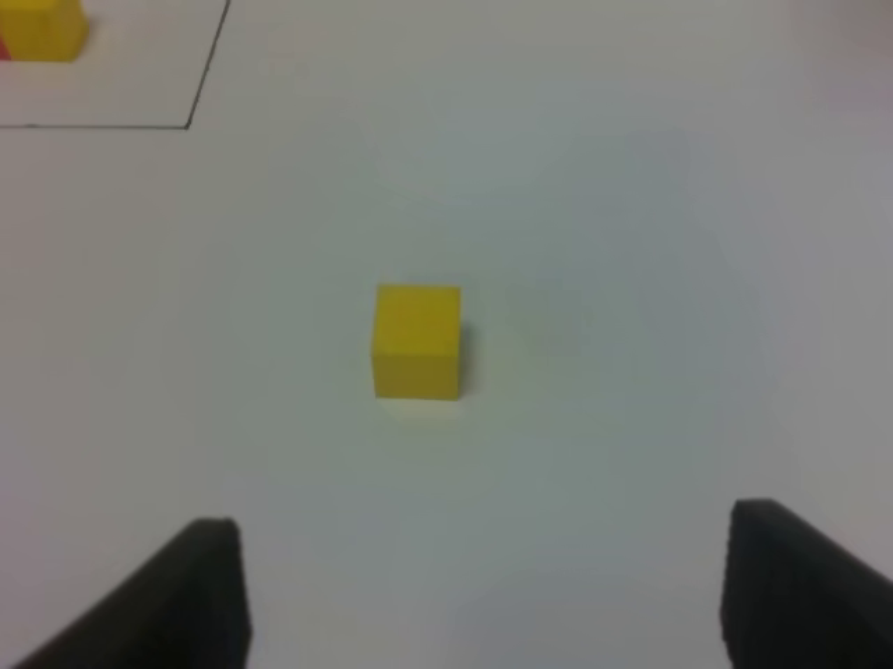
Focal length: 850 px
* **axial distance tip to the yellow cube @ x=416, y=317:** 26 cm
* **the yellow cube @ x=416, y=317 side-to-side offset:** 1 cm to the left
